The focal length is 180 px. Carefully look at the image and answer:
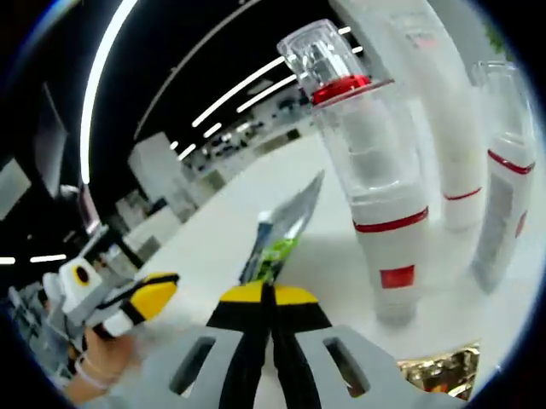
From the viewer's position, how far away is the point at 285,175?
446mm

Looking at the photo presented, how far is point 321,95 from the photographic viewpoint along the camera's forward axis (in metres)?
0.080

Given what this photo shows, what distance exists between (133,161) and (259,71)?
12.519ft

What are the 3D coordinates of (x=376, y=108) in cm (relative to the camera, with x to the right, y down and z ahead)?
(2.6, -2.3, 3.4)

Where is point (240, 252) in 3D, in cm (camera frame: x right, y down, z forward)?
(-4.2, 6.8, 24.3)

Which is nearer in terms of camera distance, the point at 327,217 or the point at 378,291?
the point at 378,291

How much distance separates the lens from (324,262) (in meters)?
0.152

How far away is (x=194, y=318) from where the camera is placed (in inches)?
6.50

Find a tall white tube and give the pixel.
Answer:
(444,111)

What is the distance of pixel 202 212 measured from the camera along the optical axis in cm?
59.4

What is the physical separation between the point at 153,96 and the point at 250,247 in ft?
13.012

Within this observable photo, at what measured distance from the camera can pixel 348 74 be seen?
65 millimetres

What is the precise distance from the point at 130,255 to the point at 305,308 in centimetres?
94.9

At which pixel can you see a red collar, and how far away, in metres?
(341,89), 0.071 metres

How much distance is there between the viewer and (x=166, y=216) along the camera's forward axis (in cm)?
185.3

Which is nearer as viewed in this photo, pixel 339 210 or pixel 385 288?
pixel 385 288

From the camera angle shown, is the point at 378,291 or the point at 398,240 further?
the point at 378,291

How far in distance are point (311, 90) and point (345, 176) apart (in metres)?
0.064

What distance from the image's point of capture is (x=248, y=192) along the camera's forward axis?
19.38 inches
